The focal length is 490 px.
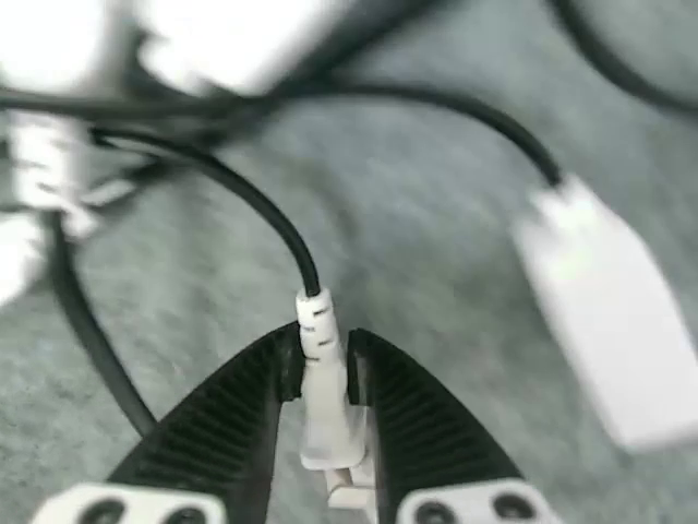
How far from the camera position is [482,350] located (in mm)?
131

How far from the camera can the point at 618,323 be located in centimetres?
9.7

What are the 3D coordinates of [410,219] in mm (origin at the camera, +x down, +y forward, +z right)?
(-10, 115, 12)

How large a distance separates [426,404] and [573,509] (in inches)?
3.75

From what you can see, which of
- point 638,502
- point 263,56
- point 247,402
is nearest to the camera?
point 263,56

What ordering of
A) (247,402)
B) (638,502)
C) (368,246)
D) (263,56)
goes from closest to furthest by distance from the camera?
(263,56), (247,402), (368,246), (638,502)

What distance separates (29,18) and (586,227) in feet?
0.34

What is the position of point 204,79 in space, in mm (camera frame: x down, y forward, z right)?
(-31, 84, -27)

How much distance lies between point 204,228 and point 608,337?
0.09 metres

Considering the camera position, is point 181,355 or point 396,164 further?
point 181,355

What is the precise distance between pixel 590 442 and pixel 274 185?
117 millimetres

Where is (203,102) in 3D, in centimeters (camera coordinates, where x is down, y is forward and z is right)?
(-2.9, 8.9, -2.8)

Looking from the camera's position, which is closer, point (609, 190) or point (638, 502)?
point (609, 190)

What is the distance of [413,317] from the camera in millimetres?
127

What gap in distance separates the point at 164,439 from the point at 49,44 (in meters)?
0.07

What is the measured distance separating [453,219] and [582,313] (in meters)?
0.04

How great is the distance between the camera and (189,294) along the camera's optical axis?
0.12 m

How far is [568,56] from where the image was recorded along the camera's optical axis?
0.10 meters

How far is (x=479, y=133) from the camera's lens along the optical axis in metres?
0.11

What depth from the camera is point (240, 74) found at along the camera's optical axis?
2.99 inches

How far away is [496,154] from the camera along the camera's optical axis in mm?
108

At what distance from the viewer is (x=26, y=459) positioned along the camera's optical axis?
0.15 meters

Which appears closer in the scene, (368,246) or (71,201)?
(71,201)
